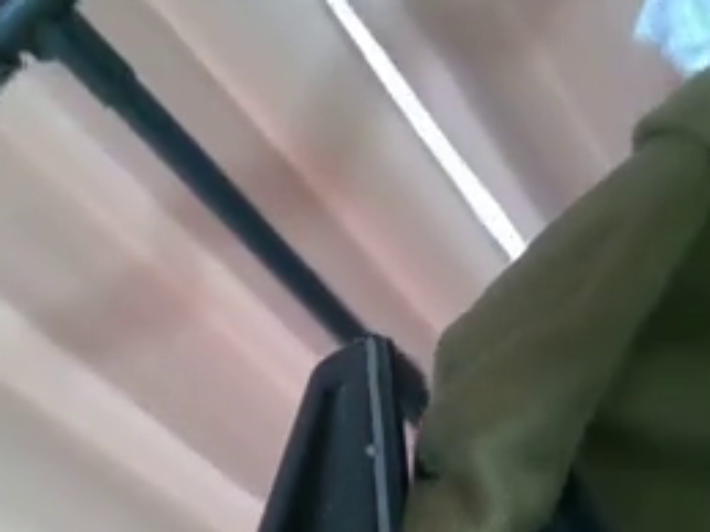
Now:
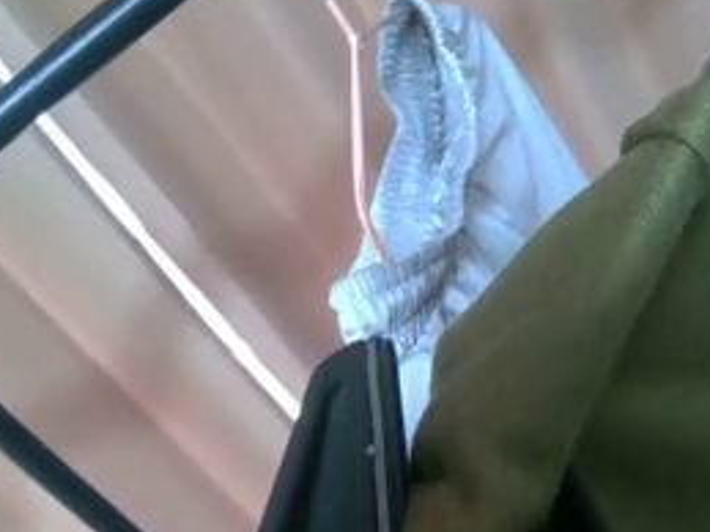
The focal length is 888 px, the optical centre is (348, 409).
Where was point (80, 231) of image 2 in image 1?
out of view
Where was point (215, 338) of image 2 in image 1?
[403, 117]
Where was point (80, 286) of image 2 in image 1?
[266, 52]
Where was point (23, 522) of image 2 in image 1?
[189, 308]
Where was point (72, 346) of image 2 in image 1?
[254, 121]
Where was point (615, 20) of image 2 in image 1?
out of view
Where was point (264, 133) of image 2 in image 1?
out of view
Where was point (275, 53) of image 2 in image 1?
out of view
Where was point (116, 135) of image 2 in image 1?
out of view
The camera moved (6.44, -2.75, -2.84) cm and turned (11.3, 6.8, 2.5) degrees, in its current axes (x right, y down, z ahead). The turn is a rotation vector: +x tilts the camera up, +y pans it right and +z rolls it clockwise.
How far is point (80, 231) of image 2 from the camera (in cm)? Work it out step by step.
Same point in image 1: out of view, so can't triangulate
Depth by eye ~ 66.5 cm
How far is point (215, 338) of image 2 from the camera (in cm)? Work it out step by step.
Same point in image 1: (403, 117)
Lens distortion: small
Without the rotation = (403, 117) rotated by (-11.3, -6.8, -2.5) degrees = (289, 302)
Shift in x = 289 - 215 = 74 px
Pixels from centre = 289 - 348 = -59 px
Depth = (focal length * move right - pixels from centre * move ahead) / shift = (888 * 6.44 - (-59) * (-2.84)) / 74 = (5718.72 - 167.56) / 74 = 5551.16 / 74 = 75.0 cm
